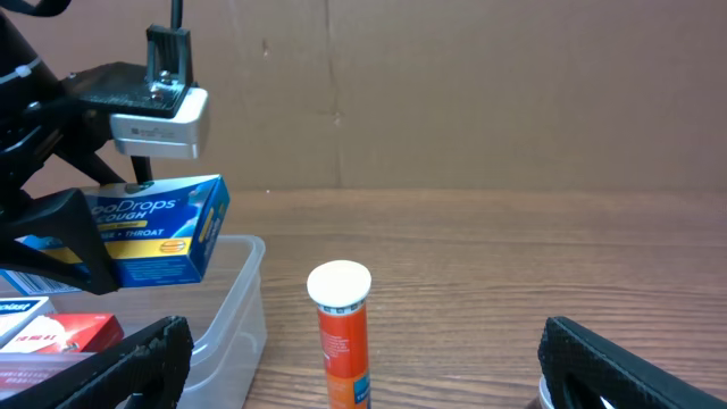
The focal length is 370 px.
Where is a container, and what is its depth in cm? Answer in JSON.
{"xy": [235, 328], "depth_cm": 24.7}
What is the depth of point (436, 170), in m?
0.612
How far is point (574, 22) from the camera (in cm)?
49.6
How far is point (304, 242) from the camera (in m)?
0.493
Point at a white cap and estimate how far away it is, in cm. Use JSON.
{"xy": [339, 280], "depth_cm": 19.9}
